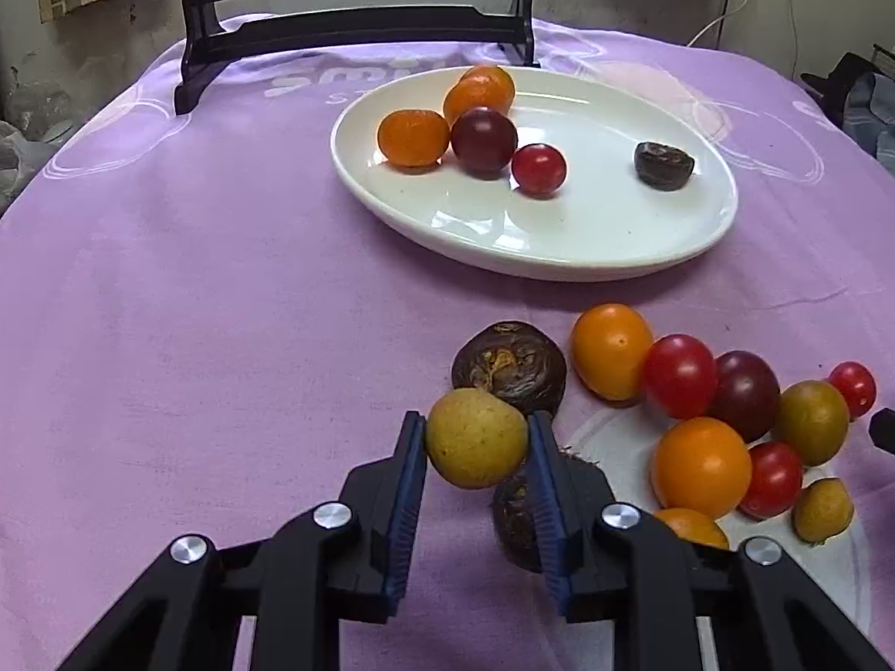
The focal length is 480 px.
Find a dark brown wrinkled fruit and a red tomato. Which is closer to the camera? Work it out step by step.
Dark brown wrinkled fruit: pixel (512, 361), depth ≈ 17.4 cm
Red tomato: pixel (680, 368), depth ≈ 15.4 cm
Comparison: 15.4 < 17.4
Answer: red tomato
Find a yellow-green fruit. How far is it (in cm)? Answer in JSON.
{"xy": [825, 507], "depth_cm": 13.6}
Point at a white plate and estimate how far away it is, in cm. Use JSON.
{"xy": [602, 225], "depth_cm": 26.0}
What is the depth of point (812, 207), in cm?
31.4
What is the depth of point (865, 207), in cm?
32.6
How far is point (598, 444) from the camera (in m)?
0.178
